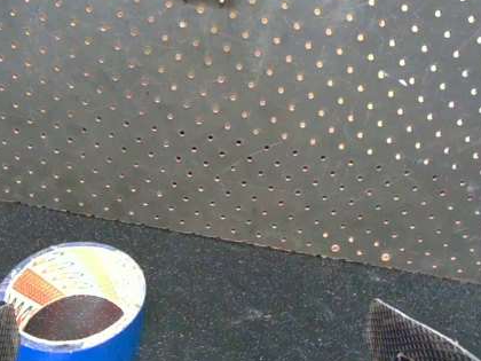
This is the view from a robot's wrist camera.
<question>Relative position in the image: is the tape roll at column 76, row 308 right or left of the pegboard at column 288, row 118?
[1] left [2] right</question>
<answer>[1] left</answer>
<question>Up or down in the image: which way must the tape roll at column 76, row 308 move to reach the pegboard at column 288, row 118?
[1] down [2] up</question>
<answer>[2] up</answer>
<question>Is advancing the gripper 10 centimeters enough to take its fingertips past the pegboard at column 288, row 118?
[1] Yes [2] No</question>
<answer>[2] No</answer>
